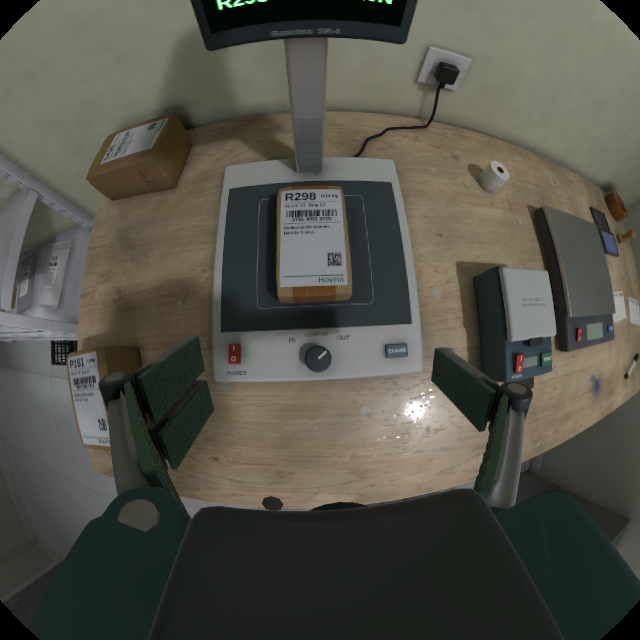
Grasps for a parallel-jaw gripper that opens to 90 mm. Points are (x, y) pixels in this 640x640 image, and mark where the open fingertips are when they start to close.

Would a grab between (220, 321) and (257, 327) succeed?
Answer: No

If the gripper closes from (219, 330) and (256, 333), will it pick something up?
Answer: No

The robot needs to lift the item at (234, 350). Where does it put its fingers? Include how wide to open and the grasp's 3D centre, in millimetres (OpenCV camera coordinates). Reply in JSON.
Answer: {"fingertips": [[221, 353], [250, 353]], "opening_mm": 39, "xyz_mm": [-107, 43, 312]}

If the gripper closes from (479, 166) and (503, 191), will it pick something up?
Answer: Yes

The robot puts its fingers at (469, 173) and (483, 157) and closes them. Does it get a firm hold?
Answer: No

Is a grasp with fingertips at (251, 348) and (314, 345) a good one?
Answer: No

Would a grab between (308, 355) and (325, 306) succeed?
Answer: No

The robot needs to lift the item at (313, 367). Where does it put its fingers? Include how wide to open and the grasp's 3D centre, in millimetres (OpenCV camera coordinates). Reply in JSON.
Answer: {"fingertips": [[297, 362], [339, 355]], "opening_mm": 53, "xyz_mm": [-2, 47, 310]}

